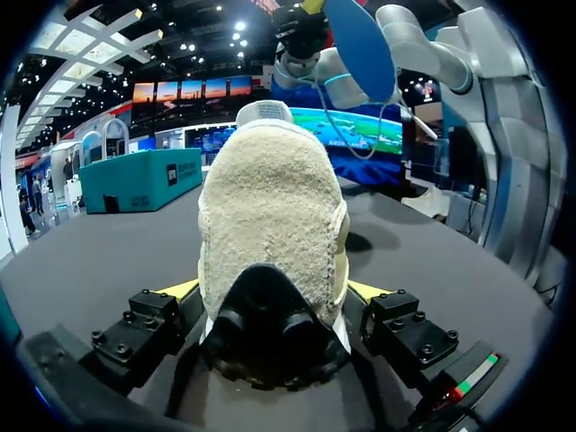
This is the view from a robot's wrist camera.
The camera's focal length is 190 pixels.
From the look of it, point (184,188) is 21 inches from the camera.
A string stretched from point (227,87) to point (432,257) would measure 220 inches.
From the look of it, point (227,87) is 164 inches from the camera.
Looking through the camera, point (133,202) is about 14 inches away.
Point (367,62) and point (133,202) sit about 21 inches from each other.
The distance from the camera to point (410,249) comes out to 8 inches.
The distance of point (410,249) from point (184,188) is about 23 inches.
From where the picture was taken, point (432,257) is about 7 inches away.
